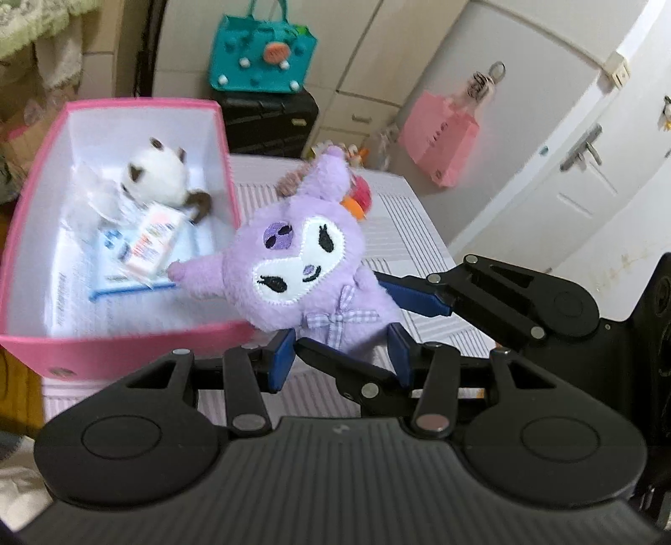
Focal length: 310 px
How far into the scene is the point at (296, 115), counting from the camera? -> Close to 89.3 centimeters.
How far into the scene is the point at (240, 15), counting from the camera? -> Close to 70.3 centimeters.
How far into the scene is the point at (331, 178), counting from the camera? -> Close to 15.2 centimeters.
